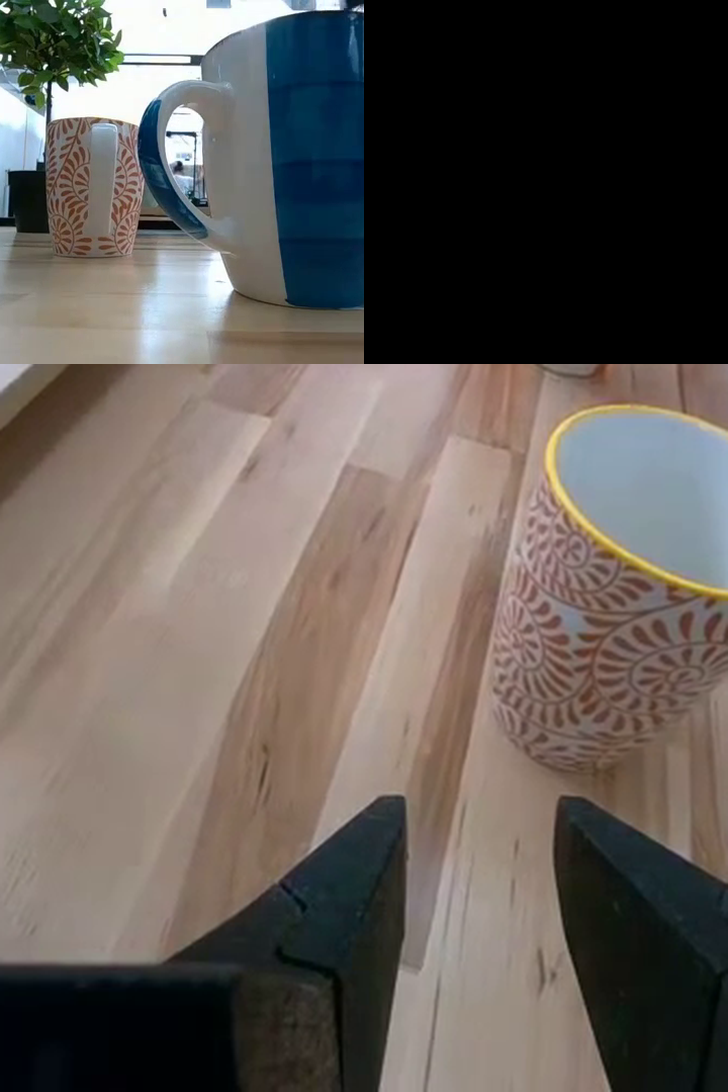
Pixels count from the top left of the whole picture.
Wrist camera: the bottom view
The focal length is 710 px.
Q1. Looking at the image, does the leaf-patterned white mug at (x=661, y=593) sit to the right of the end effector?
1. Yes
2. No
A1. 1

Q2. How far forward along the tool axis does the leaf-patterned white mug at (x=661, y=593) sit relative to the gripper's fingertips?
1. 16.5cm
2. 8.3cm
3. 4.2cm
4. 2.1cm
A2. 2

